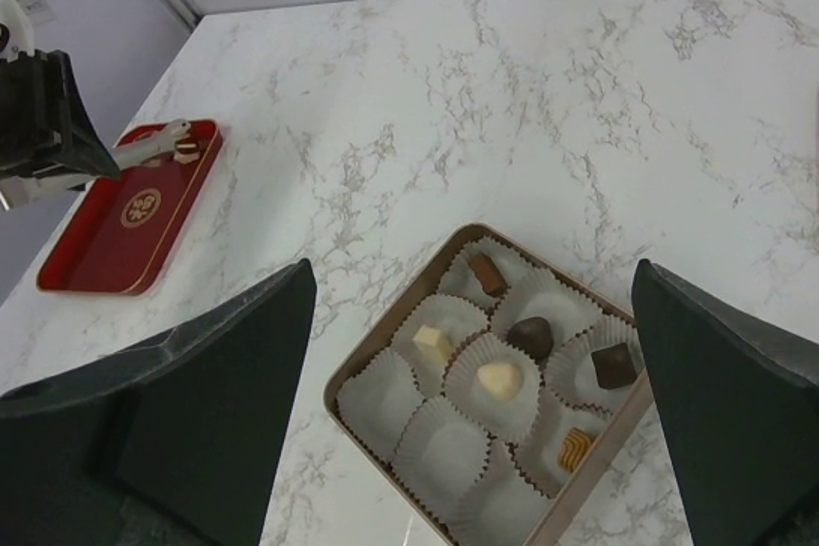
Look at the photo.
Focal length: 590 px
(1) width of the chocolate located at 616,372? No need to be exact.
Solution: The estimated width of the chocolate located at 616,372 is 3 cm.
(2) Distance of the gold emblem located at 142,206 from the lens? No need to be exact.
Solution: Relative to the camera, the gold emblem located at 142,206 sits at a depth of 71 cm.
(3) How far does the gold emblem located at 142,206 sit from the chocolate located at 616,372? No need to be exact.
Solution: The real-world distance between the chocolate located at 616,372 and the gold emblem located at 142,206 is approximately 59 cm.
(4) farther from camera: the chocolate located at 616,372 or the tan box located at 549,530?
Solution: Of the chocolate located at 616,372 and the tan box located at 549,530, the one with the larger depth is the chocolate.
